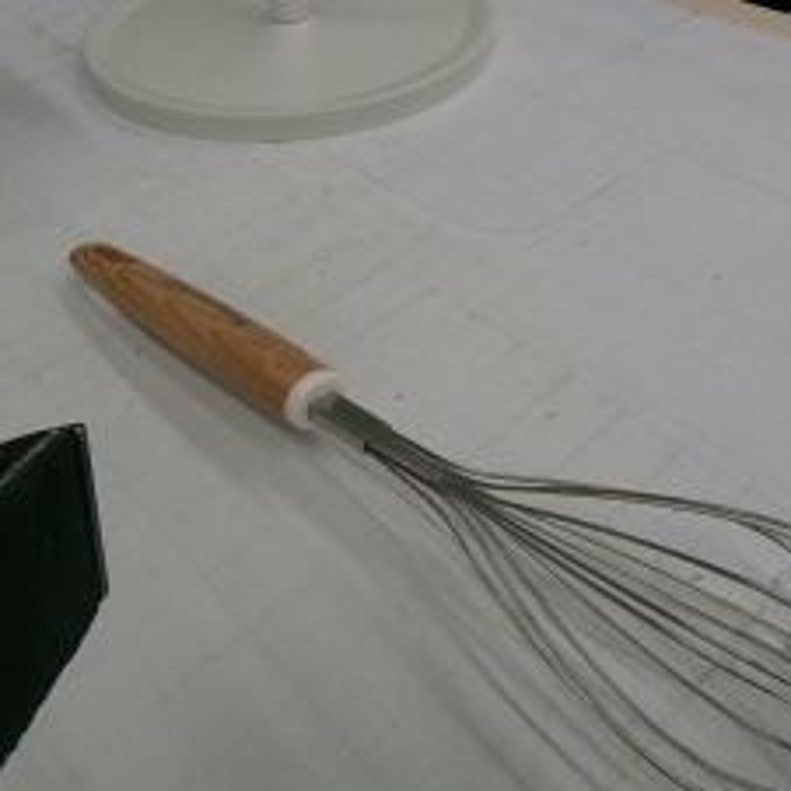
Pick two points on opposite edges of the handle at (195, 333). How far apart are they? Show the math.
Real size ≈ 1.9 cm
Endpoints: (182, 357), (216, 300)
Size in pixels = √((216 - 182)² + (357 - 300)²) = 66 px
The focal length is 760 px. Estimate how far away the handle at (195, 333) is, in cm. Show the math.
Distance = focal length · real size / size in pixels = 760 · 1.9 / 66 = 21.9 cm
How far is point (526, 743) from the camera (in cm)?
15.5
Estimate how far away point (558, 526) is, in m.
0.190
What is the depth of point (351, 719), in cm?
16.1
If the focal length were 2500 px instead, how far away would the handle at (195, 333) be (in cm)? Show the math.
Distance = focal length · real size / size in pixels = 2500 · 1.9 / 66 = 72.0 cm
